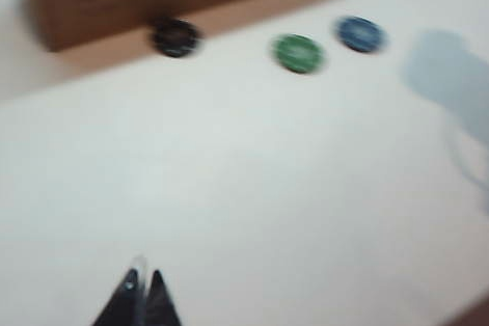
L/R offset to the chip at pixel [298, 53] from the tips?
right by 8.8 centimetres
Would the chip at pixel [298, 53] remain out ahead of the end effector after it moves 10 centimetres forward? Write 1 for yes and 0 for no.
1
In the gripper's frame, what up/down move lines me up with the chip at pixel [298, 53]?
down by 5.9 centimetres
